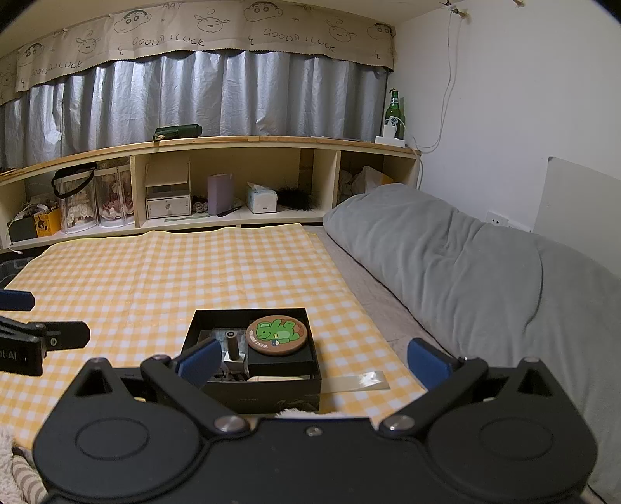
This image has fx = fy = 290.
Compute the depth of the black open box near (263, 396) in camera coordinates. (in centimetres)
35.0 cm
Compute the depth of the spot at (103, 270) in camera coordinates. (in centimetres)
64.7 cm
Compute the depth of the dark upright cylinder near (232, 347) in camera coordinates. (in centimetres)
40.1 cm
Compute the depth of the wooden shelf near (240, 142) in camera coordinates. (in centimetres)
83.9 cm
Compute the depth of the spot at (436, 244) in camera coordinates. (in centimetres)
68.0 cm
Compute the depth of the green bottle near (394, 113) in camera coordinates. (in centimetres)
107.7 cm
